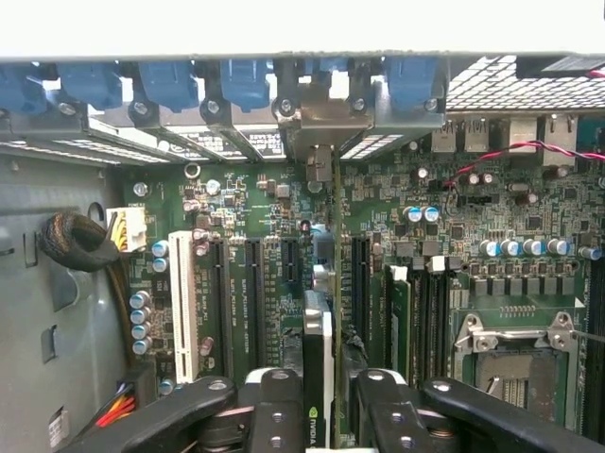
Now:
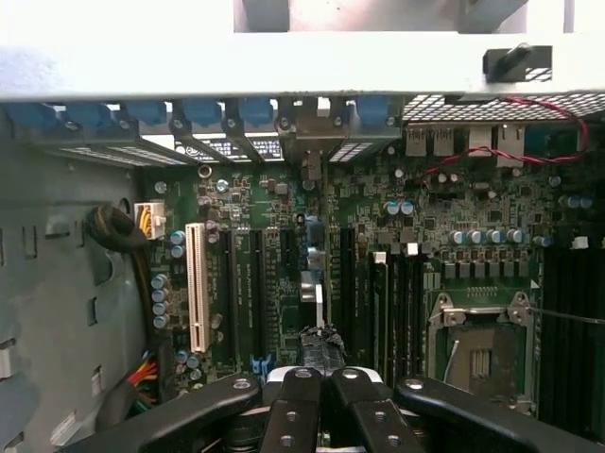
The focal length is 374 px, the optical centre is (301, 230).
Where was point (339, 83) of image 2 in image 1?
[374, 35]
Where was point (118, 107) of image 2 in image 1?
[58, 84]
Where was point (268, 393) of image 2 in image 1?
on the gripper
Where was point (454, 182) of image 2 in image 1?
[487, 183]
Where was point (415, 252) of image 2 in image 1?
[441, 266]
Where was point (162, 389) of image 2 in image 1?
hidden
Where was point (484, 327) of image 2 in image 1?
[520, 353]
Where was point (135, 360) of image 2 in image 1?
[109, 396]
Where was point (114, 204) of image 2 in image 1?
[81, 210]
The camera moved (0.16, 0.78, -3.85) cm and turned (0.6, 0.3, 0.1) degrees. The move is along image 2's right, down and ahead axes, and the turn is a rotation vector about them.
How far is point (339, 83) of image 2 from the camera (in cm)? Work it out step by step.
In image 1: (374, 35)
Lens distortion: small
Without the rotation = (374, 35) rotated by (-0.6, -0.3, -0.1) degrees = (371, 40)
Disparity in y = 40 - 83 = -43 px
Pixels from centre = 40 - 230 = -190 px
Depth = (focal length · move down - pixels from centre · move ahead) / disparity = (374 · 0.78 - (-190) · (-3.85)) / (-43) = (291.72 - 731.5) / (-43) = -439.78 / (-43) = 10.2 cm
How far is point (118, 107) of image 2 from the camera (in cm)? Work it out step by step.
In image 1: (58, 84)
Lens distortion: small
Without the rotation = (58, 84) rotated by (-0.6, -0.3, -0.1) degrees = (56, 88)
Disparity in x = 56 - 118 = -62 px
Pixels from centre = 56 - 301 = -245 px
Depth = (focal length · move right - pixels from centre · move ahead) / disparity = (374 · 0.16 - (-245) · (-3.85)) / (-62) = (59.84 - 943.25) / (-62) = -883.41 / (-62) = 14.2 cm
